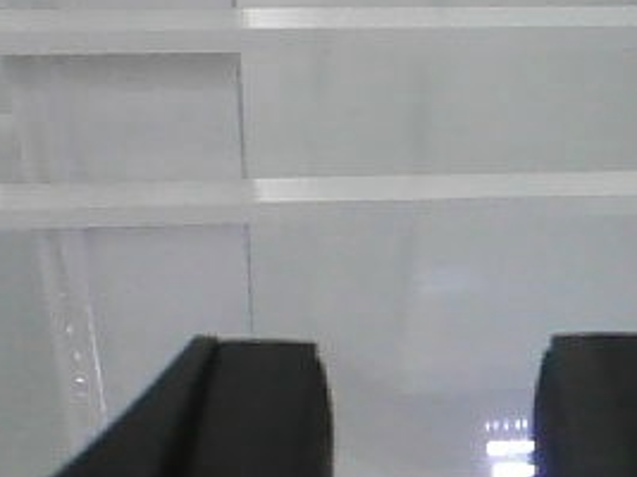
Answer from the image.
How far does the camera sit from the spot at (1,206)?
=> about 18.1 in
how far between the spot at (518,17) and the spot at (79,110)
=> about 6.7 in
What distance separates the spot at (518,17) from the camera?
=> about 16.3 in
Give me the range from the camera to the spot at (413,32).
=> about 16.1 in
